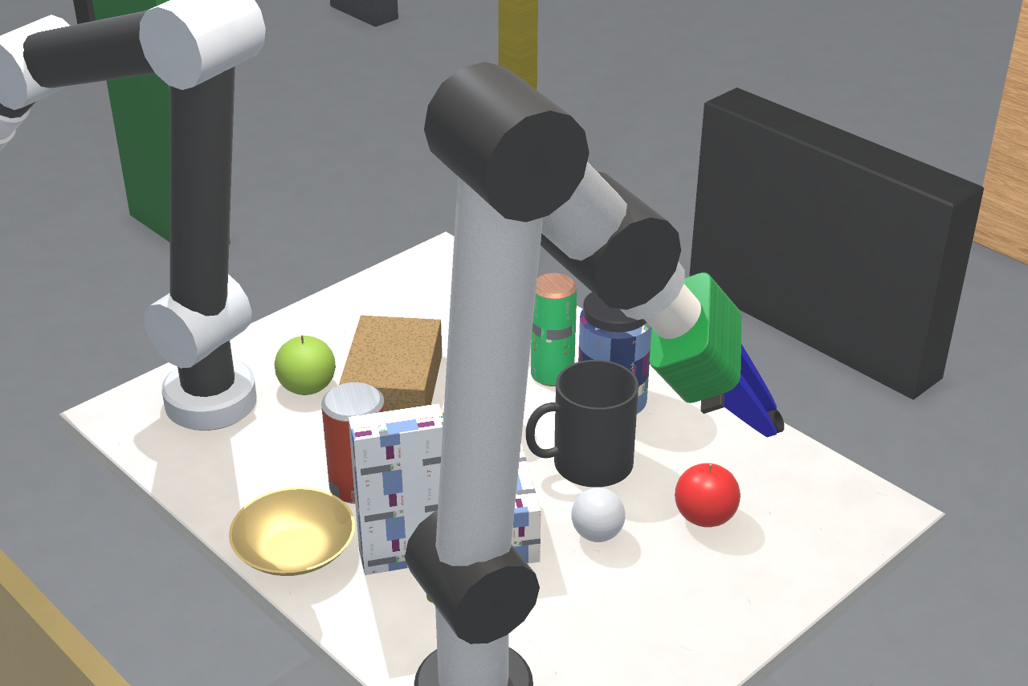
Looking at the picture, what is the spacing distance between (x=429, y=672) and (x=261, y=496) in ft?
1.029

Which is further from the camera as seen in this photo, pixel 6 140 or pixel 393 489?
pixel 6 140

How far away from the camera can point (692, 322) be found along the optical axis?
1227mm

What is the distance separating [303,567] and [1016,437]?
1.620m

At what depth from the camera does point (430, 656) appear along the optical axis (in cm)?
134.0

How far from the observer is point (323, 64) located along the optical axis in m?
3.951

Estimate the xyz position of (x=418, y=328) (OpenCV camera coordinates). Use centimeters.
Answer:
(-11.6, -1.7, 174.1)

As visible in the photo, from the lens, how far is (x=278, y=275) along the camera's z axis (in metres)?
3.077

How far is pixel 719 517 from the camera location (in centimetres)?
150.5

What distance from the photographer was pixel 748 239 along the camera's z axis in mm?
2868

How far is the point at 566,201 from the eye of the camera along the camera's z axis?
1016 mm

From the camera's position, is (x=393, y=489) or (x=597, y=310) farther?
(x=597, y=310)

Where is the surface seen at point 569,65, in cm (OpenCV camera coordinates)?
(15.1, -76.2, 395.0)

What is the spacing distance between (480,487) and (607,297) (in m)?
0.182

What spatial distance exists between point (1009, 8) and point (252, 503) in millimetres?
3476

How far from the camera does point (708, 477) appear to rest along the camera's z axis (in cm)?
150.6
